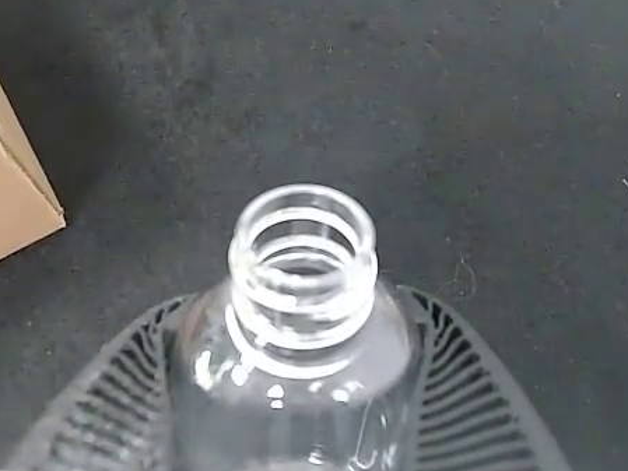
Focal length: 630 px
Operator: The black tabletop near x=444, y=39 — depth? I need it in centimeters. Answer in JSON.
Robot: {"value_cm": 25.0}
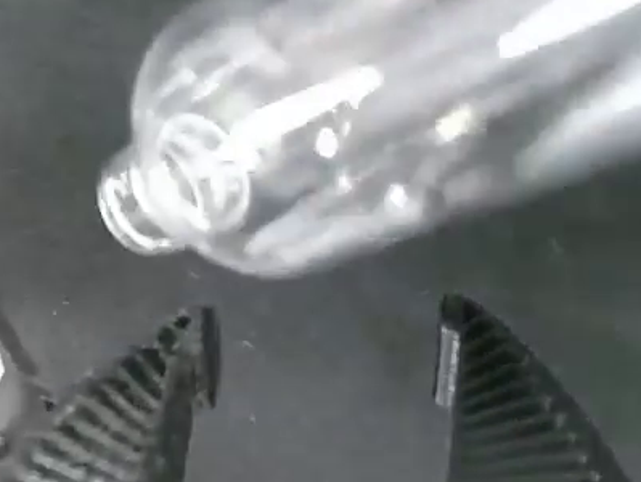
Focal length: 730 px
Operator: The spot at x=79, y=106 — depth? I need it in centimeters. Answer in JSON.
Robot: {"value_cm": 15.0}
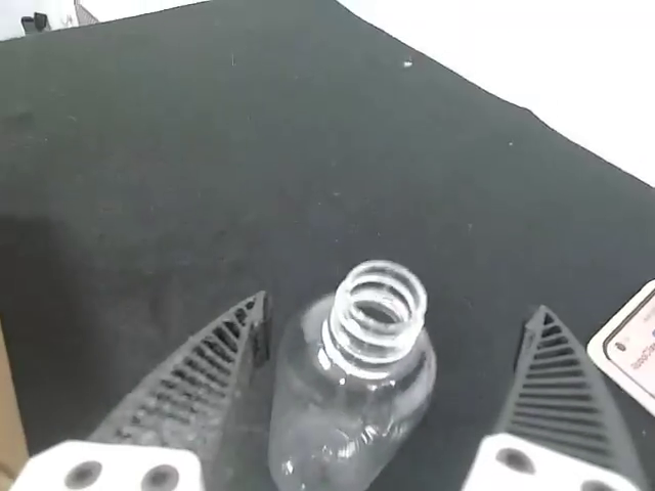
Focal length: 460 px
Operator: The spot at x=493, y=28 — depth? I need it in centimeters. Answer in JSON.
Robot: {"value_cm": 44.2}
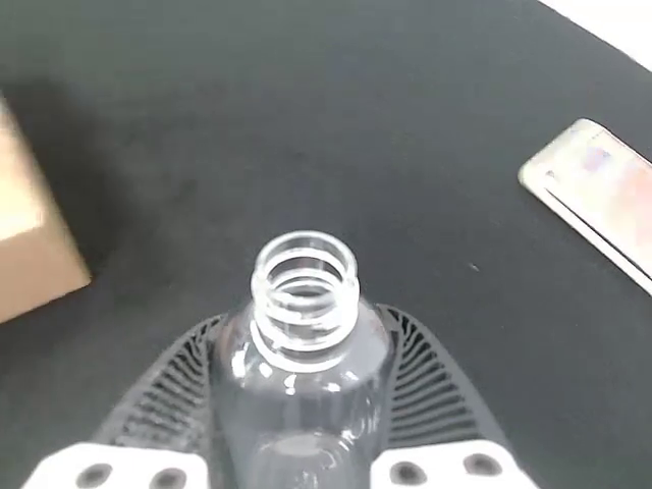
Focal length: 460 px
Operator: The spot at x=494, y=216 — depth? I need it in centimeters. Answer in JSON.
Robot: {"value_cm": 25.1}
